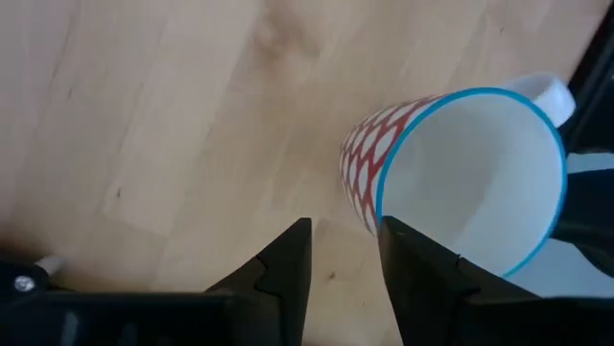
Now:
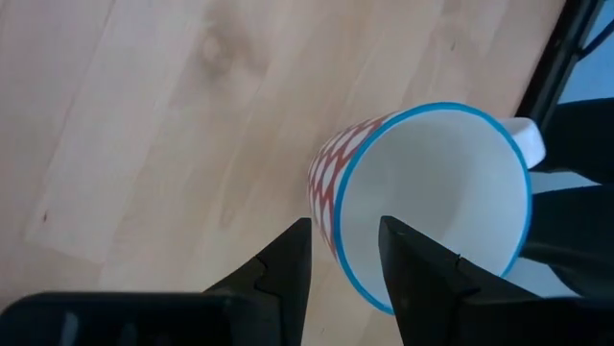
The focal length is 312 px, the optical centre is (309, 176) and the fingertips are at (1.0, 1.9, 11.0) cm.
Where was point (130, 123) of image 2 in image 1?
[191, 107]
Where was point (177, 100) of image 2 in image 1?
[234, 85]
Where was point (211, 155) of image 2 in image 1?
[265, 136]
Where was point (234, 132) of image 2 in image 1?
[287, 113]
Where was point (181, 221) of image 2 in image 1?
[237, 199]
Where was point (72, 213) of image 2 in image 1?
[141, 190]
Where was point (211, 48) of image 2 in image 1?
[266, 35]
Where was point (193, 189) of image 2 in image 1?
[248, 169]
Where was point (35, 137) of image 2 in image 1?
[108, 123]
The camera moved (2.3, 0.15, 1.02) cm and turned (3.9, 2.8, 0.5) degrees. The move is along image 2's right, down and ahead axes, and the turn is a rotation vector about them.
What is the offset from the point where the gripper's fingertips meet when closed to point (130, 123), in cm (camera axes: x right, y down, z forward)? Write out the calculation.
Same point in image 1: (191, 107)
Lens distortion: small
Corrected for the turn = (191, 107) rotated by (-3.9, -2.8, -0.5) degrees = (174, 129)
Parallax in x = 174 − 130 = 44 px
Pixels from centre = 174 − 309 = -135 px
Depth = (focal length × move right − pixels from centre × move ahead) / parallax = (312 × 2.3 − (-135) × 1.02) / 44 = (717.6 − (-137.7)) / 44 = 855.3 / 44 = 19.4 cm
Right of the camera = (x − centre x) × depth / focal length = (130 − 309) × 19.4 / 312 = -11.1 cm
Down from the camera = (y − centre y) × depth / focal length = (123 − 176) × 19.4 / 312 = -3.3 cm
Offset = (right, down, depth) − fingertips = (-11.1, -3.3, 19.4) − (1.0, 1.9, 11.0) = (-12.1, -5.2, 8.4) cm
If I closed now, would that point be between the fingertips? no
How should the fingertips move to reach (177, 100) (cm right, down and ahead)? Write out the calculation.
Same point in image 1: (234, 85)
Lens distortion: small
Corrected for the turn = (234, 85) rotated by (-3.9, -2.8, -0.5) degrees = (218, 107)
Parallax in x = 218 − 177 = 41 px
Pixels from centre = 218 − 309 = -91 px
Depth = (focal length × move right − pixels from centre × move ahead) / parallax = (312 × 2.3 − (-91) × 1.02) / 41 = (717.6 − (-92.82)) / 41 = 810.42 / 41 = 19.8 cm
Right of the camera = (x − centre x) × depth / focal length = (177 − 309) × 19.8 / 312 = -8.4 cm
Down from the camera = (y − centre y) × depth / focal length = (100 − 176) × 19.8 / 312 = -4.8 cm
Offset = (right, down, depth) − fingertips = (-8.4, -4.8, 19.8) − (1.0, 1.9, 11.0) = (-9.4, -6.7, 8.8) cm
If I closed now, would that point be between the fingertips? no
